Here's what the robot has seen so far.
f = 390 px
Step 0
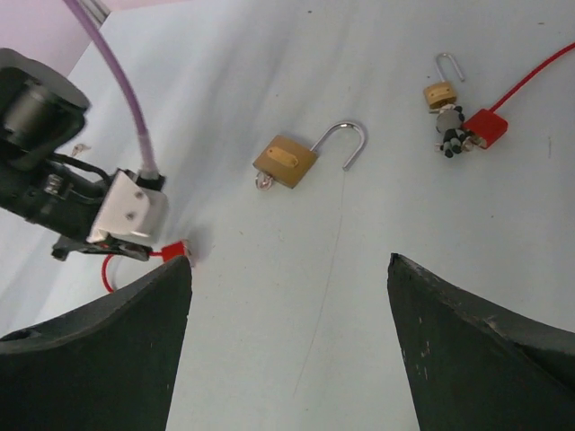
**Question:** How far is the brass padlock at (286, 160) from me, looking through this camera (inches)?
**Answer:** 18.3 inches.

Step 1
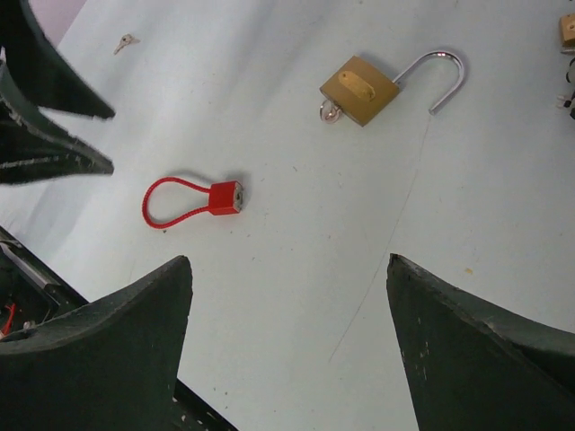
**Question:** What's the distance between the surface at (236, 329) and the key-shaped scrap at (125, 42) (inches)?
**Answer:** 19.1 inches.

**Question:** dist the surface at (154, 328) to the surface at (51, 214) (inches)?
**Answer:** 20.8 inches.

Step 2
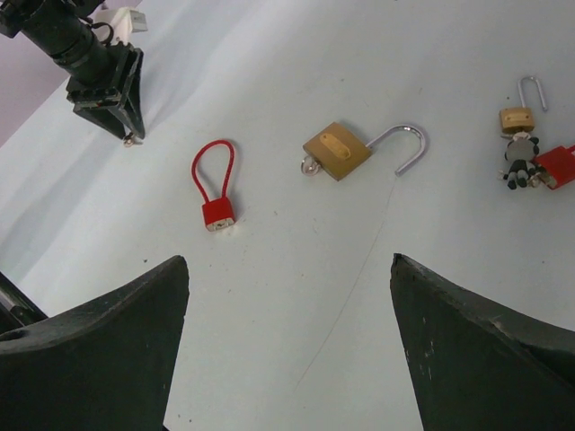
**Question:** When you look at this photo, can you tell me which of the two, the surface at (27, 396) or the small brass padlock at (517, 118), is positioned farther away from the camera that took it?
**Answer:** The small brass padlock at (517, 118).

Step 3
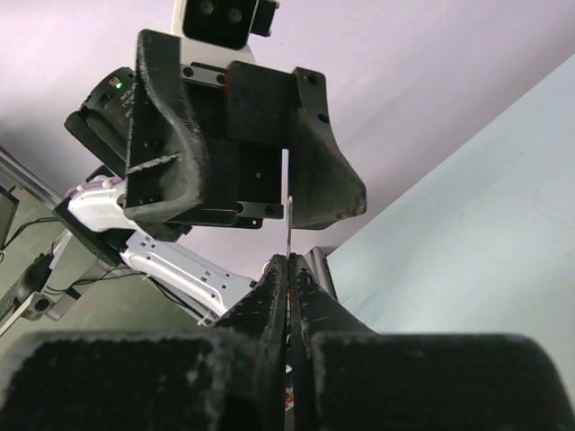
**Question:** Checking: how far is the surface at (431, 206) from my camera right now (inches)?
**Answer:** 25.3 inches.

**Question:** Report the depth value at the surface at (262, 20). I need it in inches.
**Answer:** 9.5 inches.

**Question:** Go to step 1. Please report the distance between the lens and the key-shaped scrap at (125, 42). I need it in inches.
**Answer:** 23.6 inches.

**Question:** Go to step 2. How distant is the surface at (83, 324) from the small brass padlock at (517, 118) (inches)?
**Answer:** 17.7 inches.

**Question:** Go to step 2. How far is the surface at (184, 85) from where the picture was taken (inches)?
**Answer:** 24.0 inches.

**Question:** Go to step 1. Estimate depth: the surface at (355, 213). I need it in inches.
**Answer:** 14.4 inches.

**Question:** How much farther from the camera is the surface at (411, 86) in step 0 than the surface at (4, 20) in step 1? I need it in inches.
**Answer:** 8.2 inches.

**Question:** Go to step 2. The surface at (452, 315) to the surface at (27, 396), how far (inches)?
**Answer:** 3.4 inches.

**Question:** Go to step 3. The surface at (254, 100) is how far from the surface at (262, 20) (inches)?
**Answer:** 2.1 inches.

